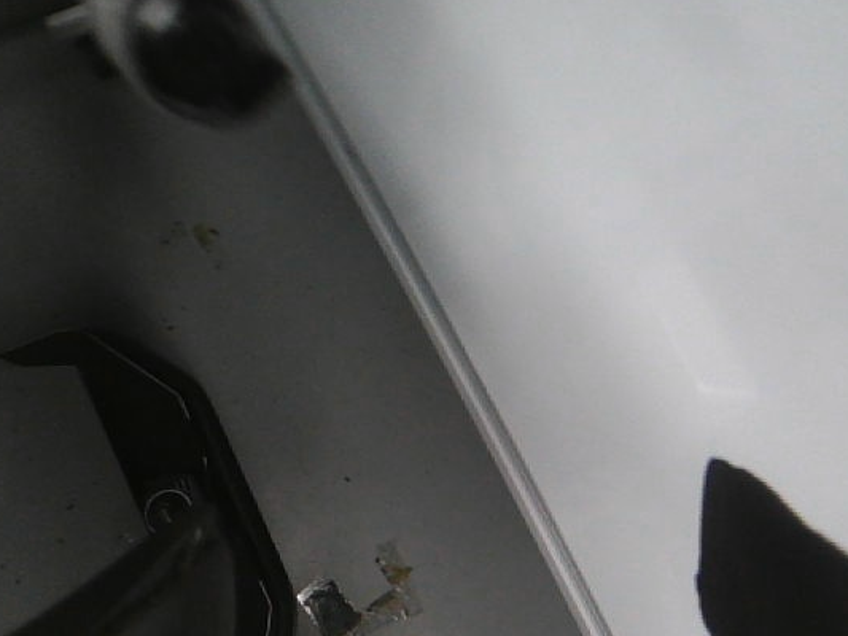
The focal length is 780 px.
I'd like the distance from the camera to the blurry dark round knob at (198, 42).
Approx. 0.100 m
Find the left/right offset of the blurry dark round knob at (198, 42) relative to the tips of the gripper.
Left 0.036 m
